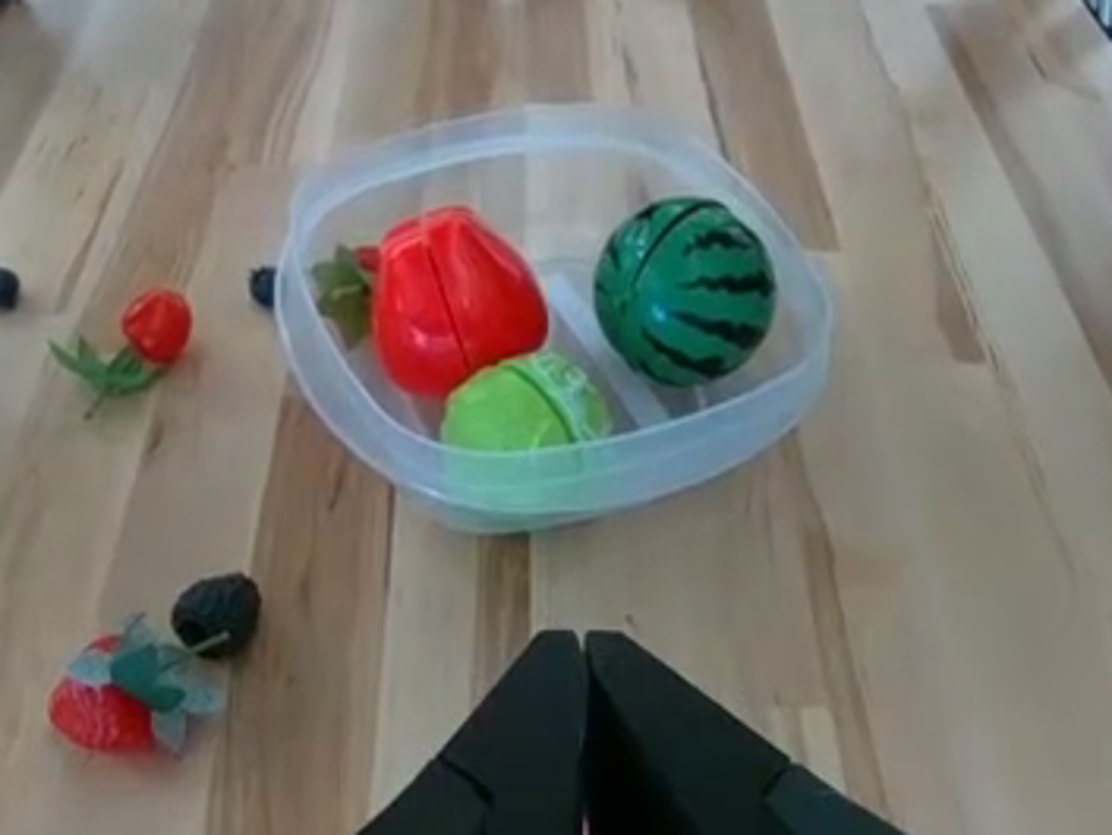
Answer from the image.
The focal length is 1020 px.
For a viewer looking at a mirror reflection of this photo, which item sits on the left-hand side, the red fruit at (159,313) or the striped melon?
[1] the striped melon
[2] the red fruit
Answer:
1
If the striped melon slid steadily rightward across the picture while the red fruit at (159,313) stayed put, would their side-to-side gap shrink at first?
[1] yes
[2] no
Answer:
2
